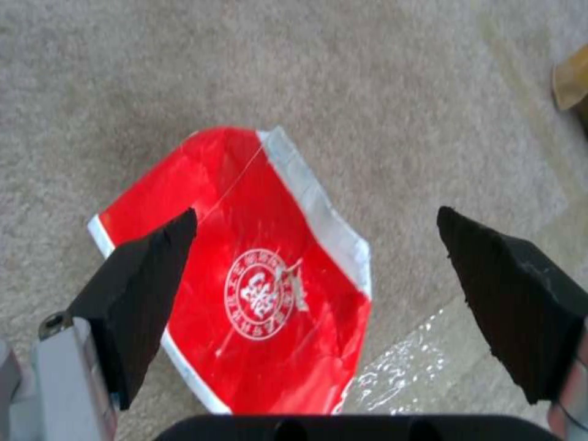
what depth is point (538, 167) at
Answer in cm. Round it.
36 cm.
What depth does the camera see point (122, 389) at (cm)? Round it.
8 cm.
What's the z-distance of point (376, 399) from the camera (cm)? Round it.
22 cm.
